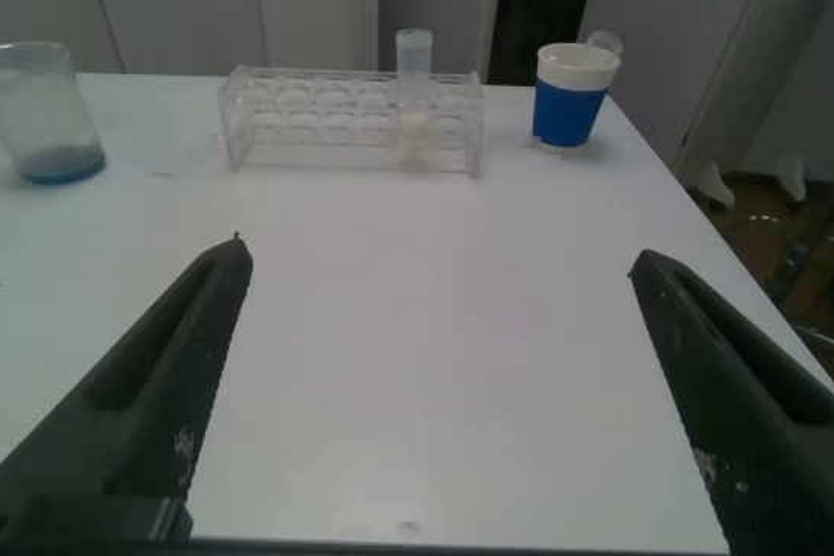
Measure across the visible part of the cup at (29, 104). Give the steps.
Physical size ≈ 12.1 cm
Edge pixels: (10, 44), (56, 183)
Size in pixels = √((56 - 10)² + (183 - 44)²) = 146 px
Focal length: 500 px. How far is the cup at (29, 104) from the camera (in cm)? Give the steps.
Depth = focal length · physical size / size in pixels = 500 · 12.1 / 146 = 41.4 cm
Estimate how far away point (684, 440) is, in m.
0.274
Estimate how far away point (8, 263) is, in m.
0.372
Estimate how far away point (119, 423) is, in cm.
7.4
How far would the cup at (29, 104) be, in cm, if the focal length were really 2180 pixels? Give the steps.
Depth = focal length · physical size / size in pixels = 2180 · 12.1 / 146 = 180.7 cm
